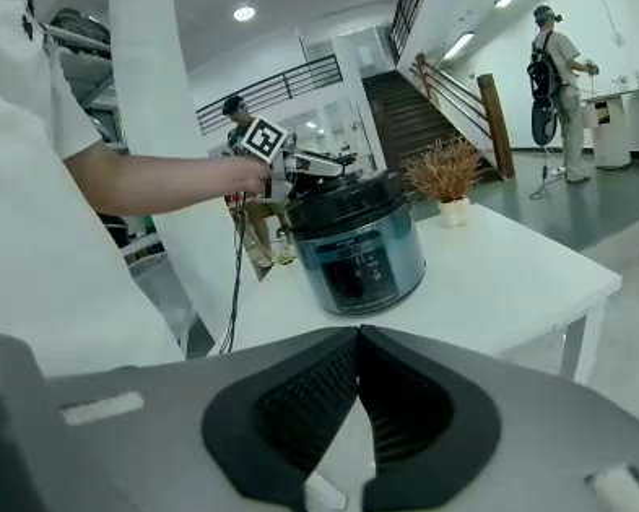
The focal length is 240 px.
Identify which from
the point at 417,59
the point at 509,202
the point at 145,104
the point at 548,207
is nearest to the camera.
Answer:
the point at 145,104

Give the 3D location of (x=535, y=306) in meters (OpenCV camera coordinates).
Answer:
(0.329, 0.095, 0.298)

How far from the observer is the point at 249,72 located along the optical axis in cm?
555.5

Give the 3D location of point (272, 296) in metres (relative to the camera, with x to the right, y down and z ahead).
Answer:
(-0.131, 0.113, 0.695)

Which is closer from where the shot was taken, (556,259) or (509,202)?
(556,259)

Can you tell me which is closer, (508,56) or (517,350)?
(517,350)

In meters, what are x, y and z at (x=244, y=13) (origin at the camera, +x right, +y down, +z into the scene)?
(-2.063, -5.471, 4.073)

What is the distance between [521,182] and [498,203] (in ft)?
2.144

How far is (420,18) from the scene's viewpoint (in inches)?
102.84

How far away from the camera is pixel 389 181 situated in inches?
15.10

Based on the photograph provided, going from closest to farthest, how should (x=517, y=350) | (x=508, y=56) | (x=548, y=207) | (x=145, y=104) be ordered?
(x=517, y=350) → (x=145, y=104) → (x=548, y=207) → (x=508, y=56)

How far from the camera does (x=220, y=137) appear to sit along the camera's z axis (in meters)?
6.237

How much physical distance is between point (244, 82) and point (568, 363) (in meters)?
7.718

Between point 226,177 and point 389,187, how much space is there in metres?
0.301

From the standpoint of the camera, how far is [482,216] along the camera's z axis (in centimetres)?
63.8

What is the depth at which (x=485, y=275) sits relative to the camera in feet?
1.372

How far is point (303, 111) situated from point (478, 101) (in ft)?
15.823

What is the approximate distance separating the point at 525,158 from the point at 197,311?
426.6cm

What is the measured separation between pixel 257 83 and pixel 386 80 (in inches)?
135.18

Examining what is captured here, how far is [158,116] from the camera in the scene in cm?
83.0

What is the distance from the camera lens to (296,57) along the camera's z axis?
535.8cm

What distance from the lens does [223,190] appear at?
0.461m

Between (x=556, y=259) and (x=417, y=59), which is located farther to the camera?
(x=417, y=59)
